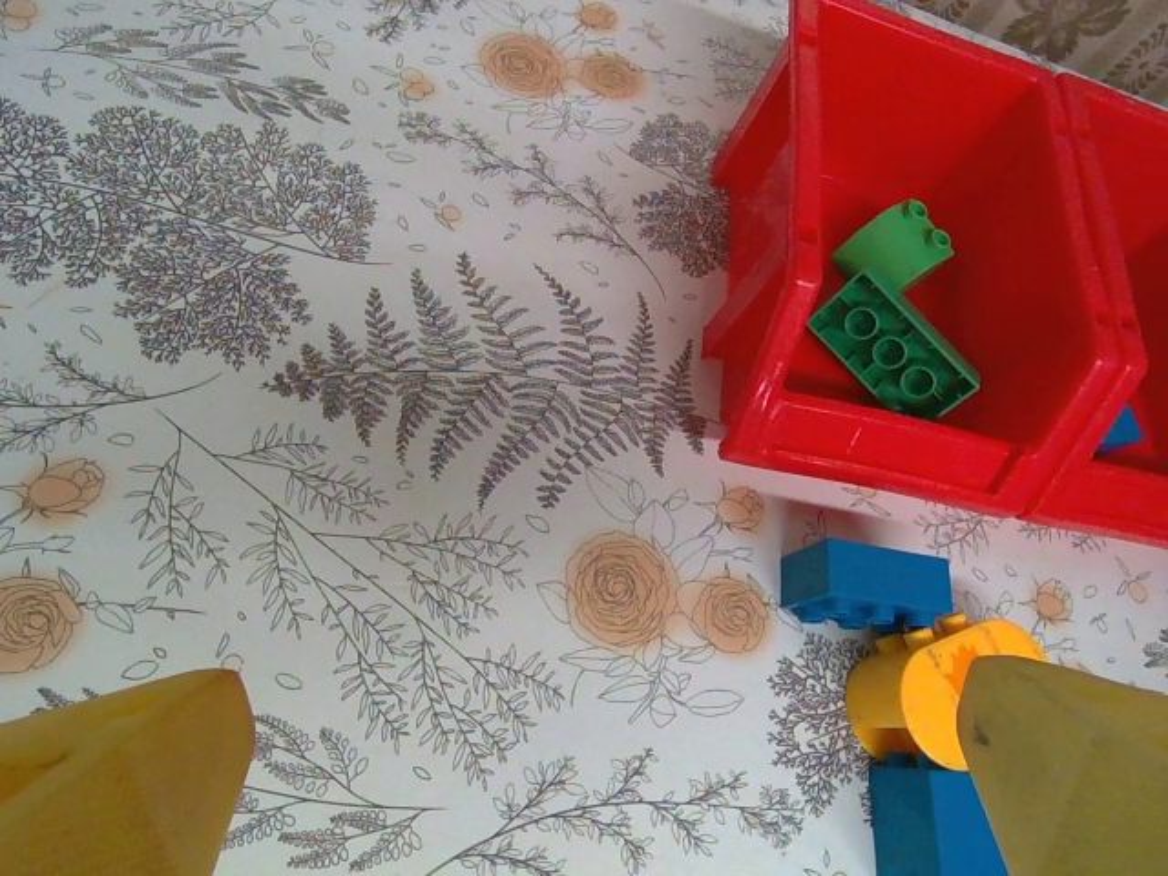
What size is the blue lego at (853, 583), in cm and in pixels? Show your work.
Physical size ≈ 5.5 cm
Edge pixels: (782, 580), (950, 589)
Size in the image = sqrt((950 - 782)^2 + (589 - 580)^2) = 168 px
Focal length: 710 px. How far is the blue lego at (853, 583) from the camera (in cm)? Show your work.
Distance from the camera = focal length * physical size / size in the image = 710 * 5.5 / 168 = 23.2 cm
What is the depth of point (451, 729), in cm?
21.5
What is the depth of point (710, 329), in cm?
28.1
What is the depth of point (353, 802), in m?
0.20
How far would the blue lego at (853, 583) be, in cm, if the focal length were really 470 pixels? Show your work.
Distance from the camera = focal length * physical size / size in the image = 470 * 5.5 / 168 = 15.4 cm
